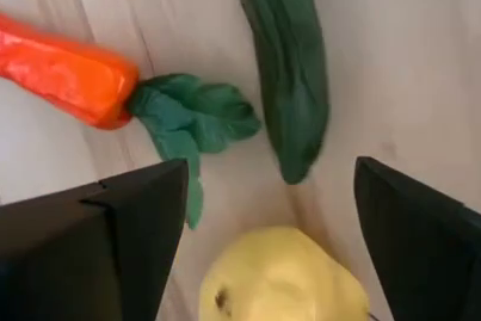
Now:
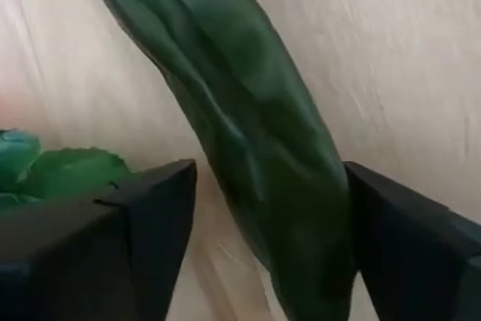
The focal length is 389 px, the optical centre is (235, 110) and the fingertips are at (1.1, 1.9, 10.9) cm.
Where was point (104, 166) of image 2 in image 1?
[228, 92]
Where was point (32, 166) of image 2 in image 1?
[192, 92]
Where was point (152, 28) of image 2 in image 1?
[270, 24]
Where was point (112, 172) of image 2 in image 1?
[232, 96]
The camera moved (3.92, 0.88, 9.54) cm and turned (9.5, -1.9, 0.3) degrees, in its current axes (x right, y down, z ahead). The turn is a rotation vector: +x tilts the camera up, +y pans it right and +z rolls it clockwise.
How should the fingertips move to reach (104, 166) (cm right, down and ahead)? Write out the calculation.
In image 1: (228, 92)
Lens distortion: small
Without the rotation = (228, 92) rotated by (-9.5, 1.9, -0.3) degrees = (241, 157)
Parallax in x = 241 - 104 = 137 px
Pixels from centre = 241 - 235 = 6 px
Depth = (focal length * move right - pixels from centre * move ahead) / parallax = (389 * 3.92 - 6 * 9.54) / 137 = (1524.88 - 57.24) / 137 = 1467.64 / 137 = 10.7 cm
Right of the camera = (x - centre x) * depth / focal length = (104 - 235) * 10.7 / 389 = -3.6 cm
Down from the camera = (y - centre y) * depth / focal length = (166 - 110) * 10.7 / 389 = 1.5 cm
From the fingertips = (right, down, depth) - fingertips = (-3.6, 1.5, 10.7) - (1.1, 1.9, 10.9) = (-4.7, -0.4, -0.2) cm
Is that point where the fingertips would close? maybe
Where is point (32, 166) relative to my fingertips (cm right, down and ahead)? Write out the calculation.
In image 1: (192, 92)
Lens distortion: small
Without the rotation = (192, 92) rotated by (-9.5, 1.9, -0.3) degrees = (205, 157)
Parallax in x = 205 - 32 = 173 px
Pixels from centre = 205 - 235 = -30 px
Depth = (focal length * move right - pixels from centre * move ahead) / parallax = (389 * 3.92 - (-30) * 9.54) / 173 = (1524.88 - (-286.2)) / 173 = 1811.08 / 173 = 10.5 cm
Right of the camera = (x - centre x) * depth / focal length = (32 - 235) * 10.5 / 389 = -5.5 cm
Down from the camera = (y - centre y) * depth / focal length = (166 - 110) * 10.5 / 389 = 1.5 cm
From the fingertips = (right, down, depth) - fingertips = (-5.5, 1.5, 10.5) - (1.1, 1.9, 10.9) = (-6.6, -0.4, -0.4) cm
Is that point where the fingertips would close? no
